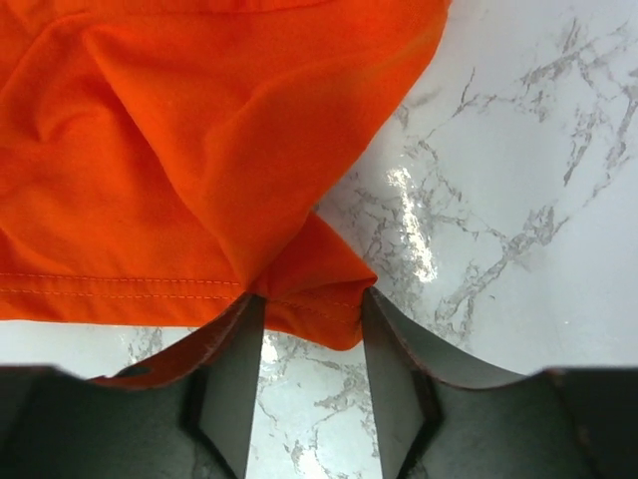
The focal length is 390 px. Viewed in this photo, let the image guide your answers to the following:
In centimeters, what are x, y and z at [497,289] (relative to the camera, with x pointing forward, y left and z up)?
(14.9, -6.9, -1.9)

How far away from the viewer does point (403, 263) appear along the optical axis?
14.9 centimetres

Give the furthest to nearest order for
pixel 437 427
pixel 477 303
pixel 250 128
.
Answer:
pixel 477 303 > pixel 250 128 > pixel 437 427

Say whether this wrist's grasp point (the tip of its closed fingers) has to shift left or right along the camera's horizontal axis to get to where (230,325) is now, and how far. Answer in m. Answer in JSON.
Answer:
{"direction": "left", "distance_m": 0.021}

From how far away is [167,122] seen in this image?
0.130 meters

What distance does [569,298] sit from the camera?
148 millimetres

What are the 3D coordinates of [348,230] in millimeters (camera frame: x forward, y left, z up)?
(147, -12, 4)

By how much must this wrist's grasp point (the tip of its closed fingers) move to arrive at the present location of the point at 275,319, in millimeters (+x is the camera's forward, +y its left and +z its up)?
(2, 14, -10)

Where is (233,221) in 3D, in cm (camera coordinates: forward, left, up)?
(13.4, 2.9, 0.7)

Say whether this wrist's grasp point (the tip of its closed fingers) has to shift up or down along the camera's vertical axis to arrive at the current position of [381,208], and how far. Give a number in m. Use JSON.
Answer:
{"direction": "up", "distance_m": 0.033}

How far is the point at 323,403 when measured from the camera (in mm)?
163

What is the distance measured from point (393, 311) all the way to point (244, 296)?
49 mm

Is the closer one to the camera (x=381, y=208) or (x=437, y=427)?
(x=437, y=427)

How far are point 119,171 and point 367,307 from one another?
0.101 m

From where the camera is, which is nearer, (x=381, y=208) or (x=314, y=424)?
(x=381, y=208)

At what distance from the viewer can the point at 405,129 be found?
0.453ft

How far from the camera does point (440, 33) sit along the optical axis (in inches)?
5.01

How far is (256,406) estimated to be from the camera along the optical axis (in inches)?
6.51

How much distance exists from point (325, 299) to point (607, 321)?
0.109 meters

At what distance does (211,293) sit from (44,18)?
0.112 meters

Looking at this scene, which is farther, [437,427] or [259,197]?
[259,197]

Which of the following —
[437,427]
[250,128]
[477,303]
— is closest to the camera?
[437,427]

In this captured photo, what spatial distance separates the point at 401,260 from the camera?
14.8cm

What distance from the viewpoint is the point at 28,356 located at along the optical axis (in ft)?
0.547

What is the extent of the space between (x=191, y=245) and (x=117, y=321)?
46 mm

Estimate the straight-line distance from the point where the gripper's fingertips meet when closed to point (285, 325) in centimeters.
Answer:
1.6

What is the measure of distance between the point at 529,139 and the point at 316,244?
84mm
